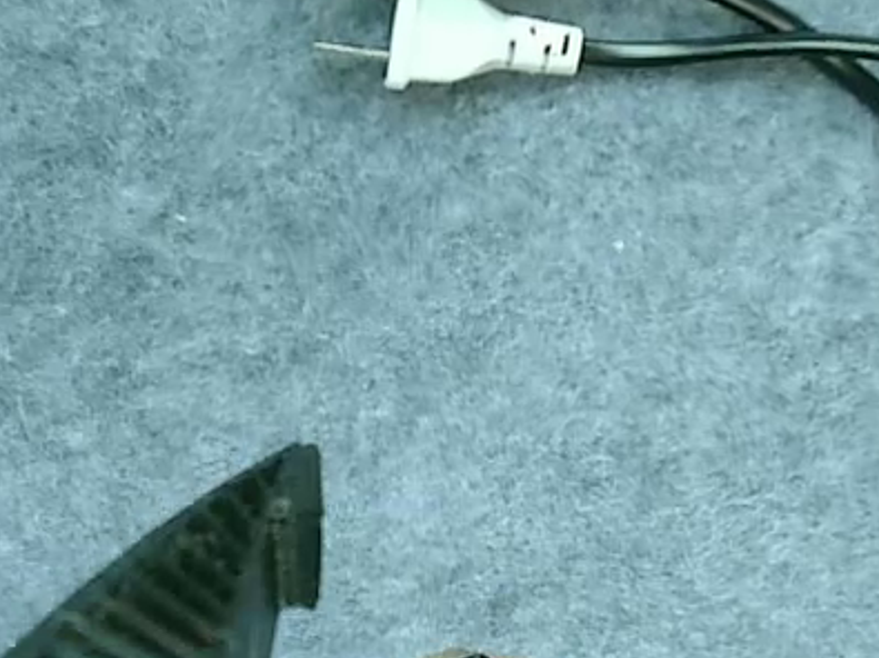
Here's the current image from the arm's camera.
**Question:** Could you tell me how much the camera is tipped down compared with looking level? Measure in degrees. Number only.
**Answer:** 72

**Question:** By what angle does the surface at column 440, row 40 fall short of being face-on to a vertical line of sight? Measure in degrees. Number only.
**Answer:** 12

